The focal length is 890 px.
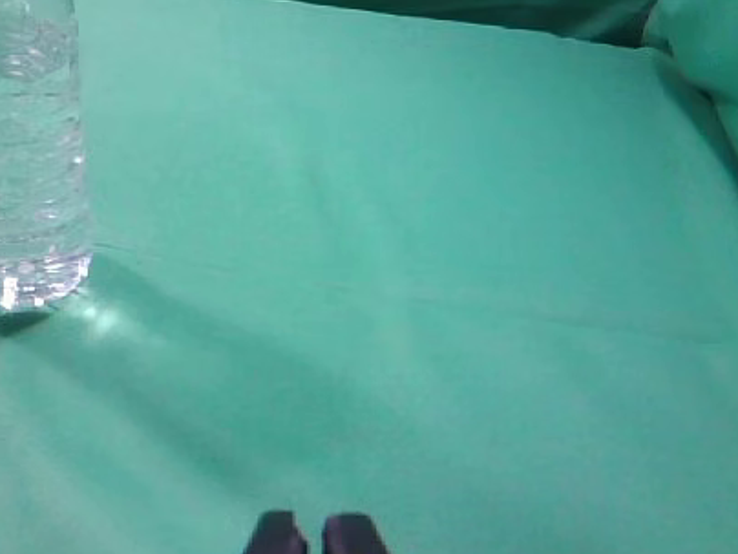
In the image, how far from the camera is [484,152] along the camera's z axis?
0.503 metres

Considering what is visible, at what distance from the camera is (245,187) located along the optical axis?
1.461ft

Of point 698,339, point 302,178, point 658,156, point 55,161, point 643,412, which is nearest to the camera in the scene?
point 55,161

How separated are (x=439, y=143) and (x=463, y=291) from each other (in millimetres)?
137

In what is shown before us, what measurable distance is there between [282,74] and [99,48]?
0.383ft

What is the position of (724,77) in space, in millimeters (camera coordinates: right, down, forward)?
(202, -113, 533)

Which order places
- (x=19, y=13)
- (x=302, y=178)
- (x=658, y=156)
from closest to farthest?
(x=19, y=13) < (x=302, y=178) < (x=658, y=156)

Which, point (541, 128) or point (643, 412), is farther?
point (541, 128)

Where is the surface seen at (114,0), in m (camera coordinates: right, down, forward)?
(-0.178, -0.193, 0.627)

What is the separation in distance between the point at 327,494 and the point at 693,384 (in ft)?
0.521

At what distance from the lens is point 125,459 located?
11.67 inches

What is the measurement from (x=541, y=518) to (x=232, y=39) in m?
0.407

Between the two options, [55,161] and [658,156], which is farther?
[658,156]

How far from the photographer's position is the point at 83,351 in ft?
1.102

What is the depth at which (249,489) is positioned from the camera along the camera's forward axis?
293 mm

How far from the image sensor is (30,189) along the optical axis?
308mm

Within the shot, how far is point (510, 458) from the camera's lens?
318mm

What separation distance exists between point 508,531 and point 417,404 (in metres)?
0.061

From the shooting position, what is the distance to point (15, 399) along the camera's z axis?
31.3 centimetres

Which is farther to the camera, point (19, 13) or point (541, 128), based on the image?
point (541, 128)

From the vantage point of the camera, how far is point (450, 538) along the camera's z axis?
286mm

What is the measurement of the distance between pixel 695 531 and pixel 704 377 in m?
0.082

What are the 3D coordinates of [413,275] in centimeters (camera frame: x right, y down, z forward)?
(2.0, -0.1, 40.1)
